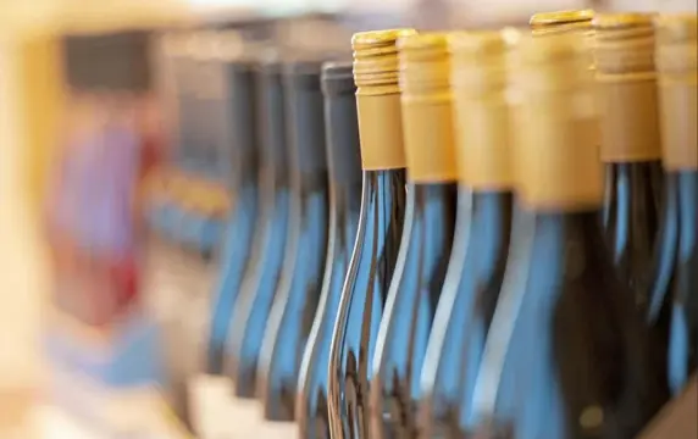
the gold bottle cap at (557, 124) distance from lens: 63 centimeters.
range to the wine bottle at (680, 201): 71 centimeters.
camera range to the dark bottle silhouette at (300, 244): 97 centimeters.
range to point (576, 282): 67 centimeters.
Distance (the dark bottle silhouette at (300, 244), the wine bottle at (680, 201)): 30 centimeters.
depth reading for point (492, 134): 66 centimeters.
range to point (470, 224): 72 centimeters.
